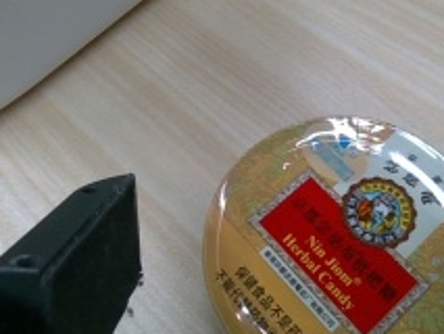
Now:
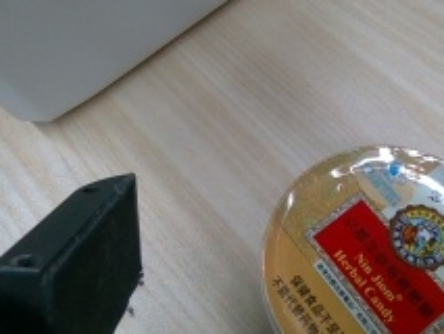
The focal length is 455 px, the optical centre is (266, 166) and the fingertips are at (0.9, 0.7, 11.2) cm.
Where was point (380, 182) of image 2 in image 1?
[330, 156]
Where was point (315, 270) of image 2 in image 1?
[263, 258]
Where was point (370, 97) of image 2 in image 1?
[322, 71]
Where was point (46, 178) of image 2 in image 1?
out of view
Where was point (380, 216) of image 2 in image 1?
[331, 193]
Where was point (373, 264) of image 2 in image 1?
[326, 246]
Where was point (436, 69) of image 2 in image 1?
[391, 37]
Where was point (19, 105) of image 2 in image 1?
out of view
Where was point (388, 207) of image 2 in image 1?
[340, 183]
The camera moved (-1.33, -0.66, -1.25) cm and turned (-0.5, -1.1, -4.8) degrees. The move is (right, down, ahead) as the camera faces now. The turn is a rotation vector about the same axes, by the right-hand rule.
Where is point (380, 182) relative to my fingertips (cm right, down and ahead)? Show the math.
Same point in image 1: (330, 156)
Lens distortion: small
Corrected for the turn = (330, 156) rotated by (0.5, 1.1, 4.8) degrees = (340, 158)
Parallax in x = 340 − 380 = -40 px
Pixels from centre = 340 − 266 = 74 px
Depth = (focal length × move right − pixels from centre × move ahead) / parallax = (455 × (-1.33) − 74 × (-1.25)) / (-40) = (-605.15 − (-92.5)) / (-40) = -512.65 / (-40) = 12.8 cm
Right of the camera = (x − centre x) × depth / focal length = (380 − 266) × 12.8 / 455 = 3.2 cm
Down from the camera = (y − centre y) × depth / focal length = (182 − 166) × 12.8 / 455 = 0.5 cm
From the fingertips = (right, down, depth) − fingertips = (3.2, 0.5, 12.8) − (0.9, 0.7, 11.2) = (2.3, -0.2, 1.6) cm
Between the fingers? no
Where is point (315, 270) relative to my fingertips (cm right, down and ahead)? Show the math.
Same point in image 1: (263, 258)
Lens distortion: small
Corrected for the turn = (263, 258) rotated by (0.5, 1.1, 4.8) degrees = (264, 254)
Parallax in x = 264 − 315 = -51 px
Pixels from centre = 264 − 266 = -2 px
Depth = (focal length × move right − pixels from centre × move ahead) / parallax = (455 × (-1.33) − (-2) × (-1.25)) / (-51) = (-605.15 − 2.5) / (-51) = -607.65 / (-51) = 11.9 cm
Right of the camera = (x − centre x) × depth / focal length = (315 − 266) × 11.9 / 455 = 1.3 cm
Down from the camera = (y − centre y) × depth / focal length = (270 − 166) × 11.9 / 455 = 2.7 cm
From the fingertips = (right, down, depth) − fingertips = (1.3, 2.7, 11.9) − (0.9, 0.7, 11.2) = (0.4, 2.0, 0.7) cm
Between the fingers? no
